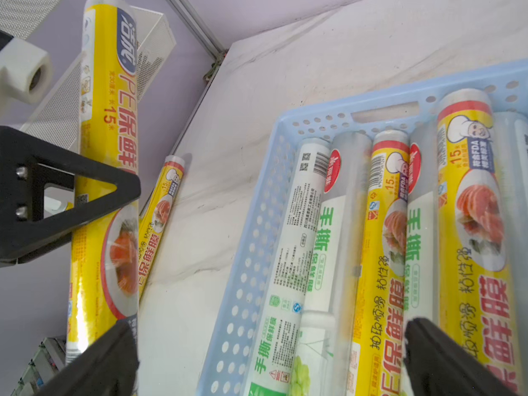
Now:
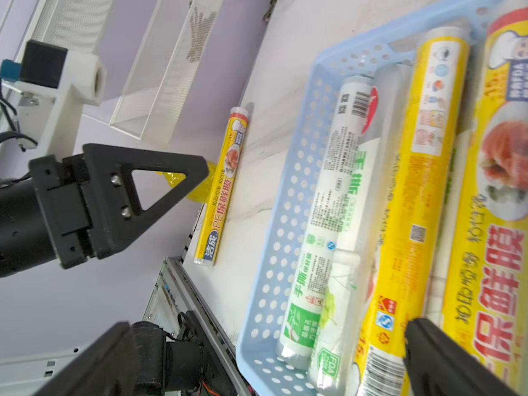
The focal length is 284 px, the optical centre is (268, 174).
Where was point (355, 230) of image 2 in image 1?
[328, 288]
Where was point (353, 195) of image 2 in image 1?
[322, 251]
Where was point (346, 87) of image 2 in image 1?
[306, 147]
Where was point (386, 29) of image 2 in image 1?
[351, 100]
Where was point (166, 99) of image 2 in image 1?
hidden
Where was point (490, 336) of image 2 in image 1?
hidden
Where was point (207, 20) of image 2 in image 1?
[151, 64]
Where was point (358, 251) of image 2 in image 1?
[333, 311]
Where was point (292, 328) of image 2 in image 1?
out of view
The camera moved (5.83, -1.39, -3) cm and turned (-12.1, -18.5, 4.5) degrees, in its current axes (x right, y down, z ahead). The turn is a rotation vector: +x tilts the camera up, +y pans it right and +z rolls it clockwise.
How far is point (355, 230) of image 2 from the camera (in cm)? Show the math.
Match in image 1: (328, 288)
Lens distortion: small, but non-square pixels can throw off triangulation
Depth ≈ 27.3 cm
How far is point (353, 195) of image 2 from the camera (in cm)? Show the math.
Match in image 1: (322, 251)
Lens distortion: small
Corrected for the turn = (322, 251) rotated by (12.1, 18.5, -4.5) degrees = (428, 186)
Parallax in x = 428 - 353 = 75 px
Pixels from centre = 428 - 268 = 160 px
Depth = (focal length × move right - pixels from centre × move ahead) / parallax = (284 × 5.83 - 160 × (-3)) / 75 = (1655.72 - (-480)) / 75 = 2135.72 / 75 = 28.5 cm
